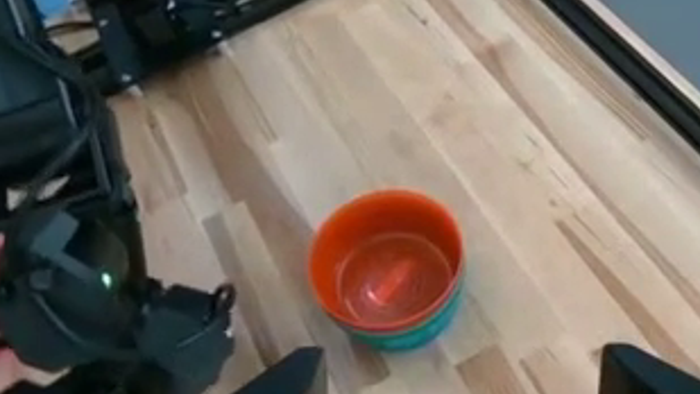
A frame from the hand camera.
Operator: How far apart, point to point, are the spot at pixel [62, 213] and the spot at pixel [347, 234], in meters?
Robot: 0.257 m
Operator: What's the depth to the teal-blue bowl at [427, 331], in meters?
Robot: 0.557 m
Operator: What's the z-distance of the spot at pixel [62, 213] from the camera, in meters?
Robot: 0.413 m
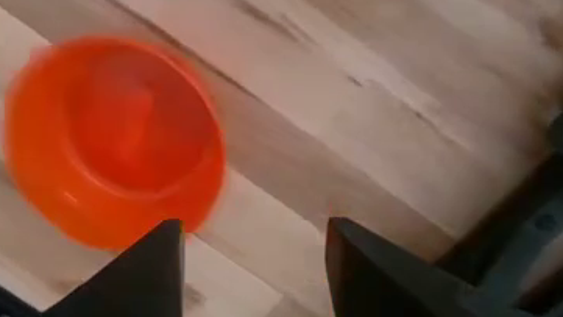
Operator: How far apart, point to point, are the orange bowl at [114, 139] and the spot at pixel [94, 125], in meters?
Robot: 0.015 m
Operator: What's the depth to the orange bowl at [114, 139], in meters?
Robot: 0.298 m
Operator: What's the z-distance of the spot at pixel [47, 121] from the camera, in meters?
Robot: 0.287 m
